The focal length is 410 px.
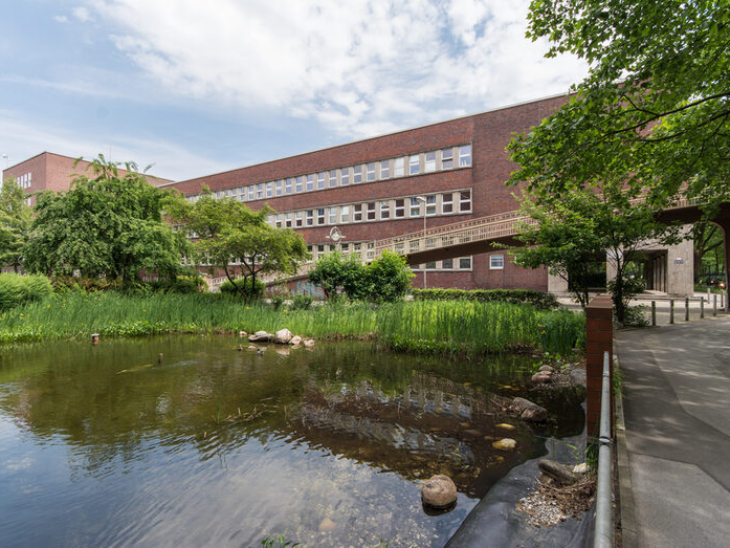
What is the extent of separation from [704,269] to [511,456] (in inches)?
2992

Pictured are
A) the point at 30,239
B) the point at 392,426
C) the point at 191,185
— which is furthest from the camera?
the point at 191,185

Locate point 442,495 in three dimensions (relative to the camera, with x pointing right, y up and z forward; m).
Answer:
(0.64, -1.83, 3.39)

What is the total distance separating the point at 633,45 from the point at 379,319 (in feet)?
24.7

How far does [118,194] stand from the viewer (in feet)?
57.6

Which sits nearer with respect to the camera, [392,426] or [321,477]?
[321,477]

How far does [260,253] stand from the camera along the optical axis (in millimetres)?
17071

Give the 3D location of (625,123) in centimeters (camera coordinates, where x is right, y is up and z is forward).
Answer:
(510, 295, 817)

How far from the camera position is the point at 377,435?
4.82m

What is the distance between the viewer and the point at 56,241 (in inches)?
626

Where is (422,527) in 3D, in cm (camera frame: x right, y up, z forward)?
(44, -195, 314)

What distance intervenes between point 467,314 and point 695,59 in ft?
20.8

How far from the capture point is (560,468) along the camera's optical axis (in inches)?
144

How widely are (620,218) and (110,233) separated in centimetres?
1801

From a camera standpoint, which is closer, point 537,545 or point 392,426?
point 537,545

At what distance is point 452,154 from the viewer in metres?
30.4

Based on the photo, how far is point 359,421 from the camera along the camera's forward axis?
5251mm

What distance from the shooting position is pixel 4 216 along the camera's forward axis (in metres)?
33.9

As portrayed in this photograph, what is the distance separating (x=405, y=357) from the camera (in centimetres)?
934

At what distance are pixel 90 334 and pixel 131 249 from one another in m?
5.56

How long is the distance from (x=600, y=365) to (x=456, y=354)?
5430mm

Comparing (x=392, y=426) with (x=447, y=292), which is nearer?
(x=392, y=426)

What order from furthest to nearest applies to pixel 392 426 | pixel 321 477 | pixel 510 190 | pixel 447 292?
1. pixel 510 190
2. pixel 447 292
3. pixel 392 426
4. pixel 321 477
